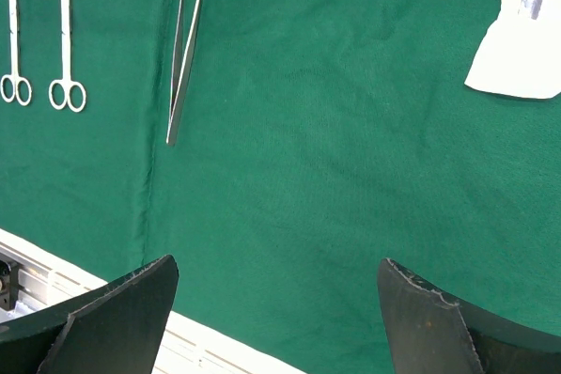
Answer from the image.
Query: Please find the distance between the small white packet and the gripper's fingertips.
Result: Measured from the fingertips, the small white packet is 18.9cm away.
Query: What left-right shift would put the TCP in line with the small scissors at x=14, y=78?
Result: Centering the tool tip on the small scissors at x=14, y=78 calls for a sideways translation of 29.7cm left.
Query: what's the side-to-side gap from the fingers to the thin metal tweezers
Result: Compared with the fingertips, the thin metal tweezers sits off to the side by 8.7cm left.
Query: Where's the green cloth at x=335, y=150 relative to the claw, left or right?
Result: Horizontally, the green cloth at x=335, y=150 is offset from the gripper to the right.
